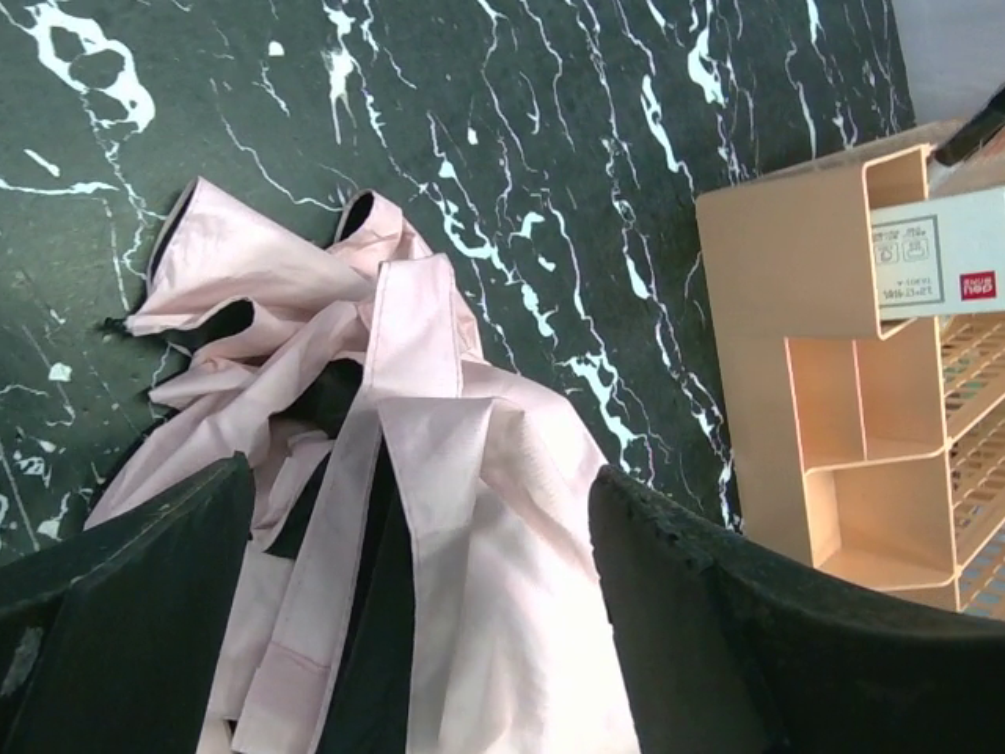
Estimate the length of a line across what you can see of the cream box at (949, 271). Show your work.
Actual span ≈ 5.3 cm
Edge pixels: (944, 198), (953, 314)
Span in pixels = √((953 - 944)² + (314 - 198)²) = 116 px
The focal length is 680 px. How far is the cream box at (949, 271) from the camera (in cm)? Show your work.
Distance = focal length × actual span / span in pixels = 680 × 5.3 / 116 = 31.1 cm
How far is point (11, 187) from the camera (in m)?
0.203
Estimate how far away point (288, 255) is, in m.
0.228
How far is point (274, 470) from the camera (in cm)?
20.9
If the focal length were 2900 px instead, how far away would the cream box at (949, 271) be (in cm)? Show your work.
Distance = focal length × actual span / span in pixels = 2900 × 5.3 / 116 = 132.5 cm
